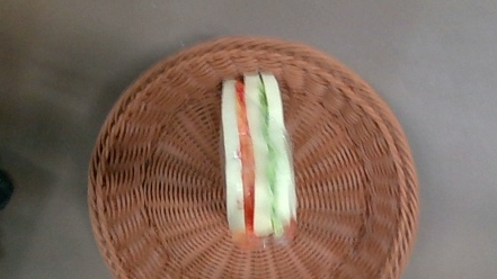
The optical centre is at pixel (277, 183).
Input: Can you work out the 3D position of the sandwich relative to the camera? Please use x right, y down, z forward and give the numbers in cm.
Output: [-1.4, -2.1, 33.4]
